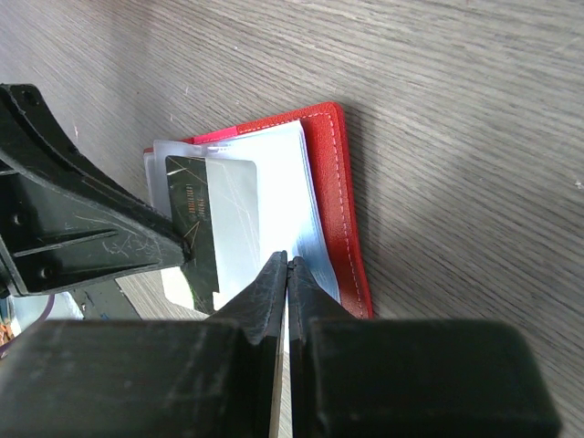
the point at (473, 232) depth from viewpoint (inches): 4.2
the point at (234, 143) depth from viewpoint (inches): 6.3
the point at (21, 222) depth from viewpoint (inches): 6.7
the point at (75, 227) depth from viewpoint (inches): 6.9
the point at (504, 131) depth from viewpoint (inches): 3.8
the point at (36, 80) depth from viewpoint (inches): 14.5
